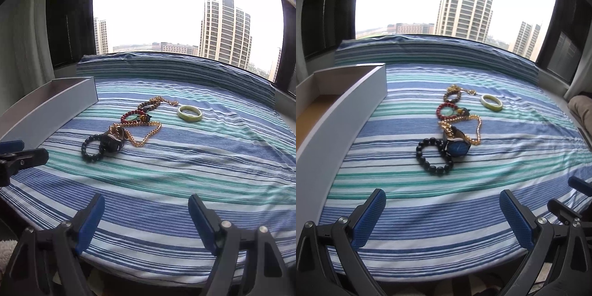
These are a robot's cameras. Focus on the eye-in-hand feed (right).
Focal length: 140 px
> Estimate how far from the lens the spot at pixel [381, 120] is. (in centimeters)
30.2cm from the camera.
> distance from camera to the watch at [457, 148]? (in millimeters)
254mm, roughly.
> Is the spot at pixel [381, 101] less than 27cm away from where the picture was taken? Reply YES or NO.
NO
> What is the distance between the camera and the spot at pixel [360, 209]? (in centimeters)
Looks like 7.5cm.
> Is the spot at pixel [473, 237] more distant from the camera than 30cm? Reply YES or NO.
NO
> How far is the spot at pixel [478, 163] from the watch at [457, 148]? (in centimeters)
About 5.4cm.
